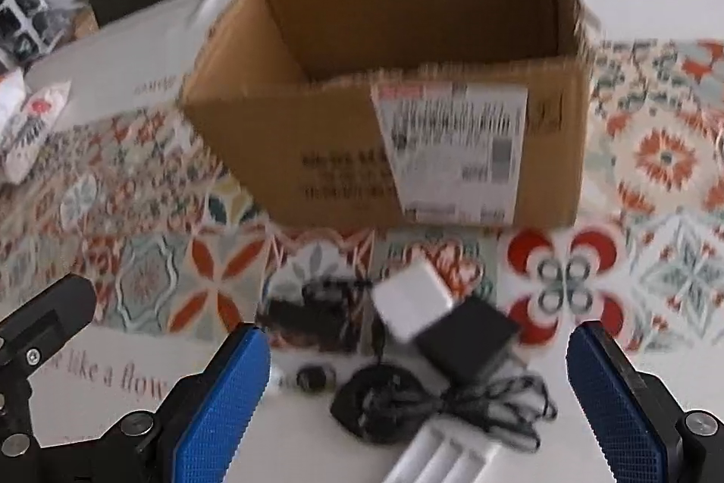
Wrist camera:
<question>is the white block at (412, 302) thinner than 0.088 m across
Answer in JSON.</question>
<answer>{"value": true}</answer>
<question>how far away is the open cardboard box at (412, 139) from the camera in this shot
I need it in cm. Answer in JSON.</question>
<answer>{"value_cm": 24}</answer>
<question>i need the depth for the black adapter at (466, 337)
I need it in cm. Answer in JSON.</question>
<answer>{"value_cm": 27}</answer>
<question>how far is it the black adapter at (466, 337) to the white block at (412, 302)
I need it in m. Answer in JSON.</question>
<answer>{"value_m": 0.04}</answer>
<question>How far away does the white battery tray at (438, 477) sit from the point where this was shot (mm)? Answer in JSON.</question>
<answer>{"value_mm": 248}</answer>
